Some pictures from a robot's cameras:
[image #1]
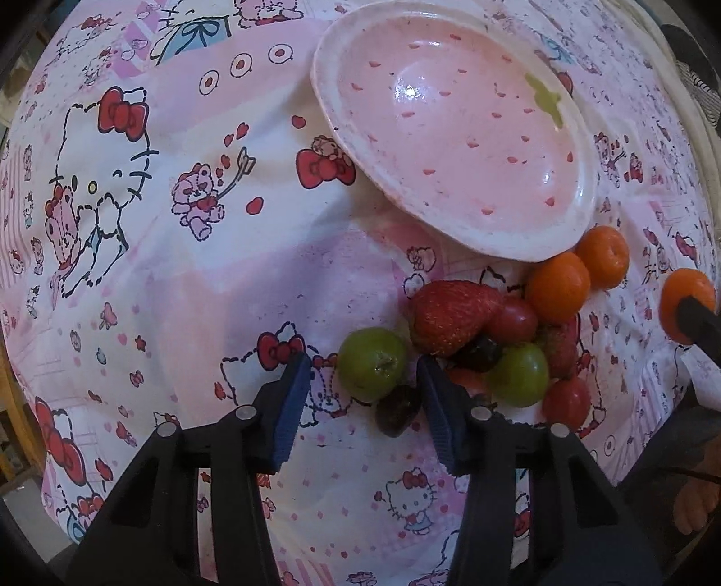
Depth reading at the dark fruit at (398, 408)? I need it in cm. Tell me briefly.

The camera is 11.1 centimetres from the dark fruit at (398, 408).

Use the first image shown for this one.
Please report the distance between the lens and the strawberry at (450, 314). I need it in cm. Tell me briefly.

Depth: 11.0 centimetres.

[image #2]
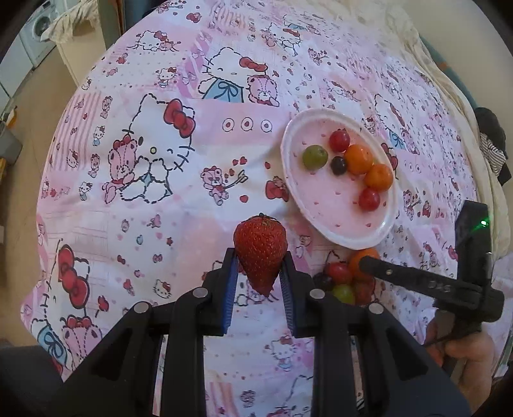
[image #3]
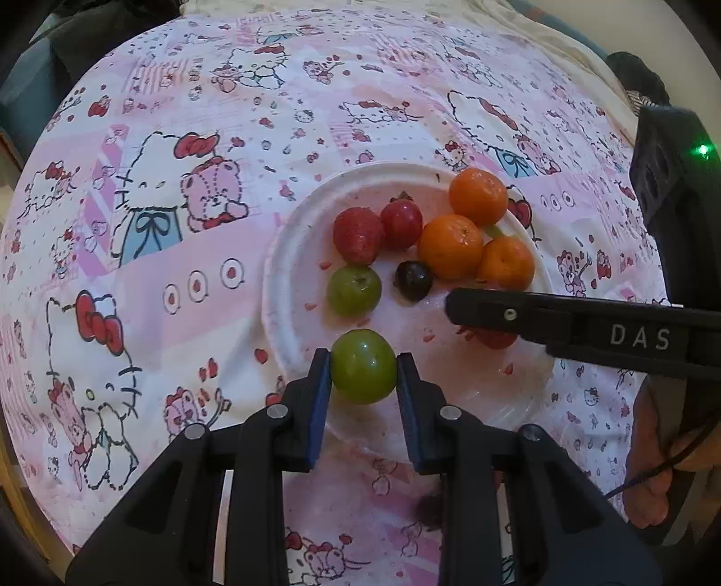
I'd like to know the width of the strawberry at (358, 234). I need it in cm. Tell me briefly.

Just about 3.0 centimetres.

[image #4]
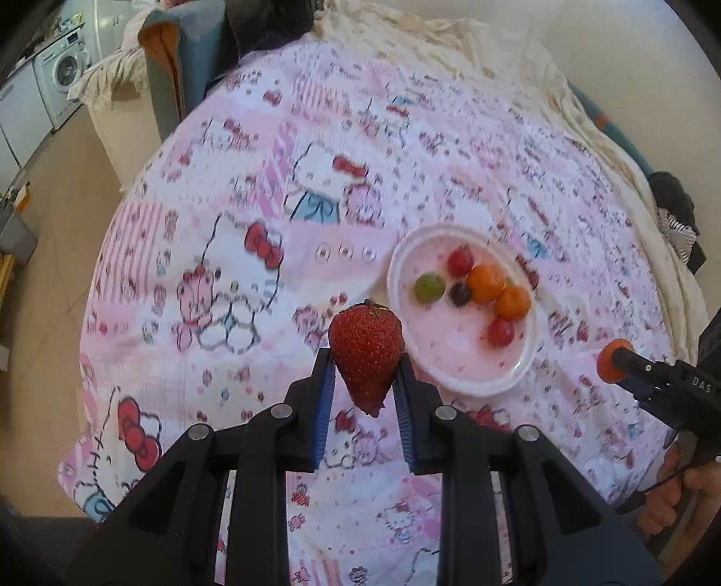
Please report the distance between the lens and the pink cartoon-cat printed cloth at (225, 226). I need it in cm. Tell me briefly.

I'd say 23.2 centimetres.

